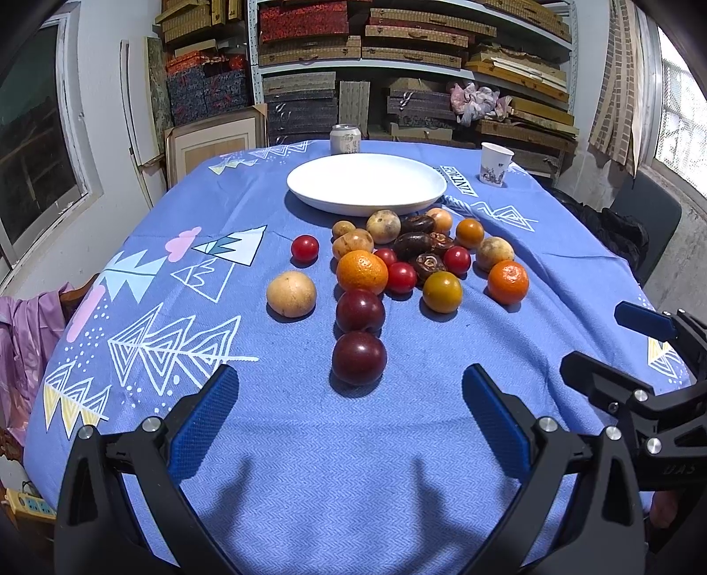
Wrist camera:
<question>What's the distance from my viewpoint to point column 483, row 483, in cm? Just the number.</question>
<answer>13.1</answer>
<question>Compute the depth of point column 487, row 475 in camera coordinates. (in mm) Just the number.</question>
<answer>135</answer>
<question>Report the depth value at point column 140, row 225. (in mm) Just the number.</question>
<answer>378</answer>
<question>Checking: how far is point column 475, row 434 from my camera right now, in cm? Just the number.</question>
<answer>15.9</answer>
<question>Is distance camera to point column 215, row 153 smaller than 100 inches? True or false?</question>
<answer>True.</answer>
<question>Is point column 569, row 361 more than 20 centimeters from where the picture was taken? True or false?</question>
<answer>False.</answer>
